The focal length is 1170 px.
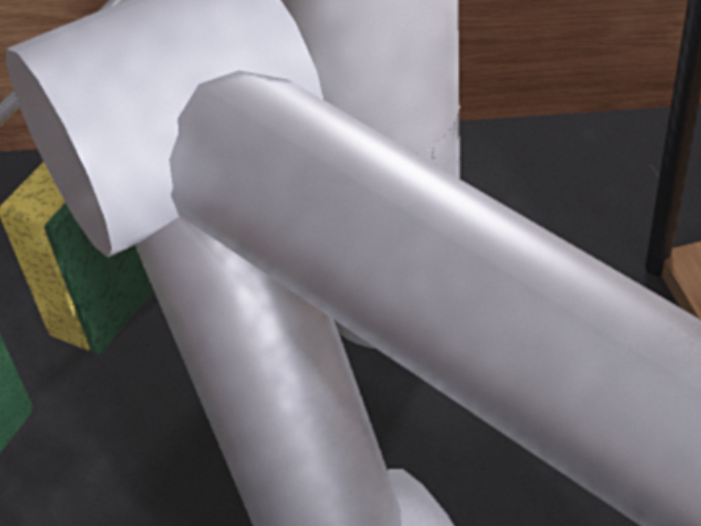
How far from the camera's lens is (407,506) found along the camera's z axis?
495 millimetres

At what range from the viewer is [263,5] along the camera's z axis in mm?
388

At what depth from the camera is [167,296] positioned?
421mm

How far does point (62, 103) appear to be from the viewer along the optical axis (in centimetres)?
36.4

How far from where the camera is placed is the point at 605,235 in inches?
30.02

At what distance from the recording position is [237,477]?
461 mm

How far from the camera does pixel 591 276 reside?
13.10 inches

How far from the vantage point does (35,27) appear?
1066mm
